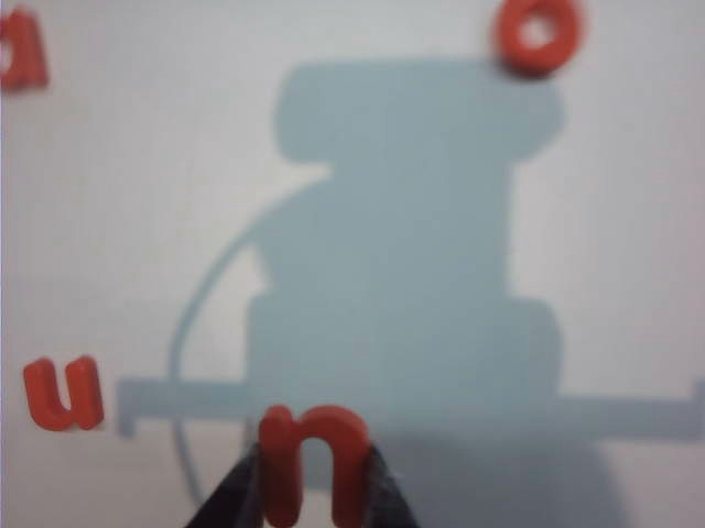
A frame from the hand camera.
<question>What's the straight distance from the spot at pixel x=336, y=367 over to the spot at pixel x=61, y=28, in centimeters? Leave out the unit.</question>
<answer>13.9</answer>
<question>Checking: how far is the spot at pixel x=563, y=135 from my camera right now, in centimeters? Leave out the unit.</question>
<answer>15.1</answer>
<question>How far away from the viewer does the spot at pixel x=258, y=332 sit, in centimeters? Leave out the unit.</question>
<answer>16.2</answer>
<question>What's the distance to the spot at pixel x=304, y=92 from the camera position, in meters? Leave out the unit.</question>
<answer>0.155</answer>
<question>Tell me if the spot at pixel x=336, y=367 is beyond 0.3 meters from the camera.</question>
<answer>no</answer>
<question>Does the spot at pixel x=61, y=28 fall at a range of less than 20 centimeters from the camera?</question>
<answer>yes</answer>
